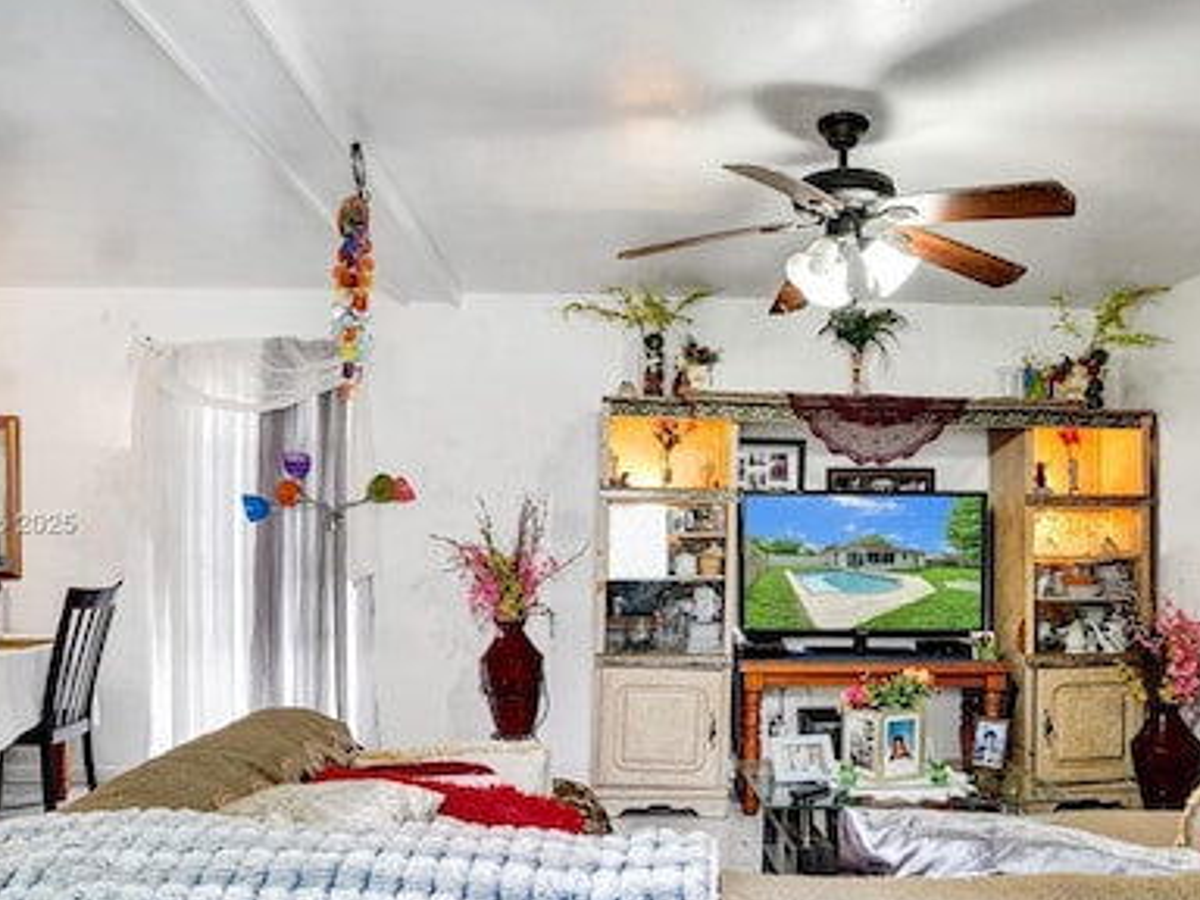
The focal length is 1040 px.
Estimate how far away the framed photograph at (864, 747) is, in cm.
355.3
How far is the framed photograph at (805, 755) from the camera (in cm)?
361.1
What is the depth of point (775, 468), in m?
5.211
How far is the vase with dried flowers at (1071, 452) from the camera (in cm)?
510.5
